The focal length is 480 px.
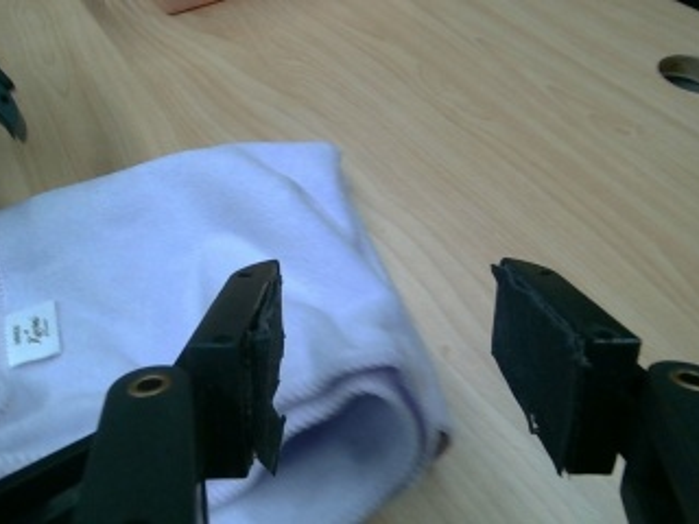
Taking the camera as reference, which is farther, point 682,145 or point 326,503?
point 682,145

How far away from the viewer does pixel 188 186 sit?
22.1 cm

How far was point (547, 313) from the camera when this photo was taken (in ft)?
0.255

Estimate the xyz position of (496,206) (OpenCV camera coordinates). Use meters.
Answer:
(0.084, -0.032, 0.270)

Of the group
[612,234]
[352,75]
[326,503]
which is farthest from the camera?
[352,75]

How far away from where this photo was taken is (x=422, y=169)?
288mm

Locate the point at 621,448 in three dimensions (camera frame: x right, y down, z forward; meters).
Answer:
(0.041, 0.028, 0.072)

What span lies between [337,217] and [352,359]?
0.088 meters

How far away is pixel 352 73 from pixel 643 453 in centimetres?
33.0

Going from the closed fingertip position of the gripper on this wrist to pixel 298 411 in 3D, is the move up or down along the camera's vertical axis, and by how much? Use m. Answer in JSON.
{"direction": "down", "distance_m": 0.038}

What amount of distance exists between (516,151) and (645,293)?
11.3cm

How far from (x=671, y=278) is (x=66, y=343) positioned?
0.283 metres

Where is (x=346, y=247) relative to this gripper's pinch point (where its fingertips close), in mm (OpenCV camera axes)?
(-10, -13, 92)

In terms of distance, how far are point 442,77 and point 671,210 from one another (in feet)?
0.571

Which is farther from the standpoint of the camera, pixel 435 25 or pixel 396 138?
pixel 435 25

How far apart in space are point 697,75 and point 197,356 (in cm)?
42.8

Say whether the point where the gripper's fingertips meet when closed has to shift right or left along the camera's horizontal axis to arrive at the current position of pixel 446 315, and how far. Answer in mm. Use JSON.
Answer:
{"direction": "right", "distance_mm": 39}

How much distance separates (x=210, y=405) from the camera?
69 mm

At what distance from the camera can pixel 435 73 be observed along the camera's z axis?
34.7 cm

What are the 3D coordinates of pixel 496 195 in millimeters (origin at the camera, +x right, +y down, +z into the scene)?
(85, -39, 275)

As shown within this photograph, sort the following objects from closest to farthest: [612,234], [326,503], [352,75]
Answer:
[326,503] < [612,234] < [352,75]

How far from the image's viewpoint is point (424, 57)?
36.0cm

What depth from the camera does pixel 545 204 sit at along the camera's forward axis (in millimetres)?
271

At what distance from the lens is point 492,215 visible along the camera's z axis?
0.267 m

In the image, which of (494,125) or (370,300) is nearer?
(370,300)

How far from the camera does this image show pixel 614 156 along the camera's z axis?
29.3cm

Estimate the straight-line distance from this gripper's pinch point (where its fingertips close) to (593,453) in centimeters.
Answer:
5.4
